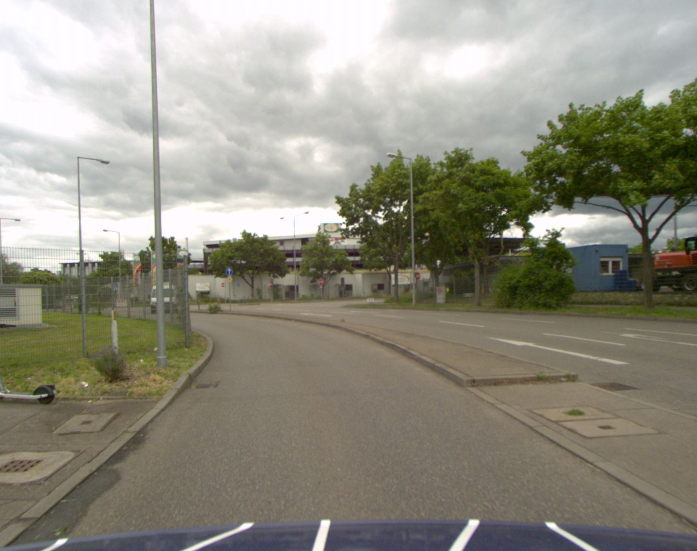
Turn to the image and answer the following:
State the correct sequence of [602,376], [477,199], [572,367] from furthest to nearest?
[477,199]
[572,367]
[602,376]

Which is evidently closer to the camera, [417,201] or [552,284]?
[552,284]

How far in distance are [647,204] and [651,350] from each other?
7.62 metres

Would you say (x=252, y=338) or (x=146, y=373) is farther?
(x=252, y=338)

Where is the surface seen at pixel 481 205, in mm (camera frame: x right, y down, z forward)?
(7483, -3901, 25746)

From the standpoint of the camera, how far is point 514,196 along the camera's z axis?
87.0 feet

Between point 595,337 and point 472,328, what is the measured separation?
429 centimetres

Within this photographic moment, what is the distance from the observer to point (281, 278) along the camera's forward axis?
71377 millimetres

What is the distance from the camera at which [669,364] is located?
29.4 feet

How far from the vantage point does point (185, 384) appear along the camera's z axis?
7646mm

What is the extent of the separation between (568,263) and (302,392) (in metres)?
21.1

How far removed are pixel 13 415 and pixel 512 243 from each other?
6917 centimetres

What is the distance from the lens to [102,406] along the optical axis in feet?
20.8

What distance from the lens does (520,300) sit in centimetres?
2473

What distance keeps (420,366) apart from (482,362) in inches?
48.2

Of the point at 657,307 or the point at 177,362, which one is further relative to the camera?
the point at 657,307

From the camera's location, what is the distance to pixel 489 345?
39.9 feet

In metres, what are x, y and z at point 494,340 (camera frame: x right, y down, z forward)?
(4.30, 1.96, 13.24)

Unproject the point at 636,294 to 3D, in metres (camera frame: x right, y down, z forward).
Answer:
(15.93, 1.10, 25.31)

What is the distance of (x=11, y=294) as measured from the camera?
17.2 meters

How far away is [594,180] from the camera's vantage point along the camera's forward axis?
814 inches

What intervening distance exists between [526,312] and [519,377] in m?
17.2

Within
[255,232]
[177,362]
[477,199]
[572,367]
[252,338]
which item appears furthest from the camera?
[255,232]
